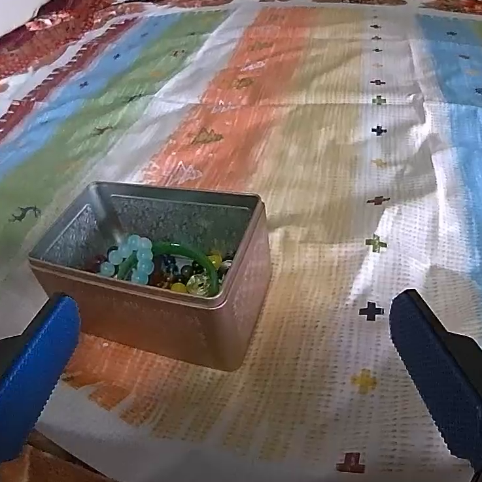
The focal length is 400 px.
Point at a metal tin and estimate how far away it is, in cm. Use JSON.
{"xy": [186, 327], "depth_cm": 21.2}
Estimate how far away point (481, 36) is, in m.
0.598
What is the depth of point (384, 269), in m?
0.272
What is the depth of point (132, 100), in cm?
54.2
